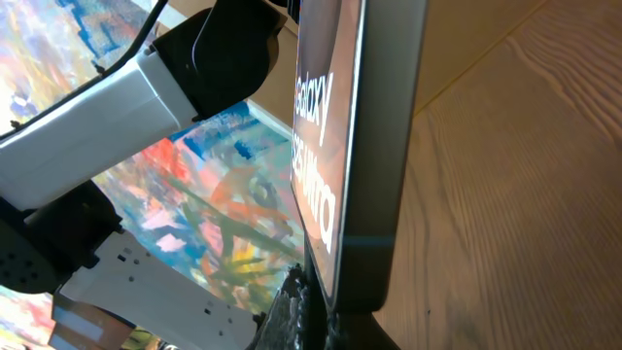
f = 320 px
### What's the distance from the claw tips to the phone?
2.9 inches

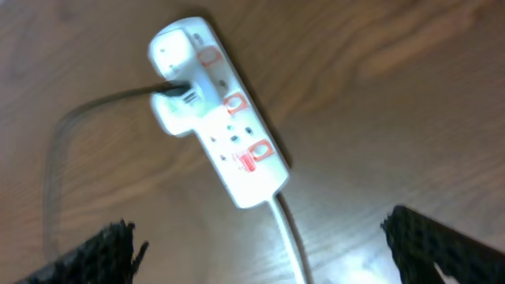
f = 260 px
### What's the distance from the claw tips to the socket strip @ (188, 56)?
8.4 inches

